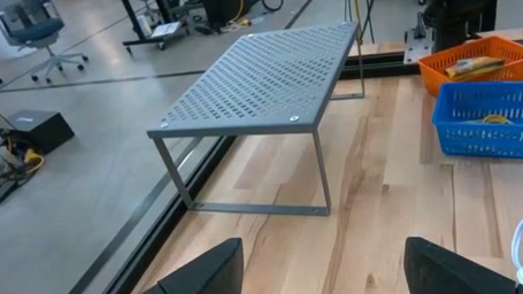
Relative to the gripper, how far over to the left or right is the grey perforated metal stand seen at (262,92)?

left: 5.0 cm

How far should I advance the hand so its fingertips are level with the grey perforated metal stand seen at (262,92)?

around 38.3 cm

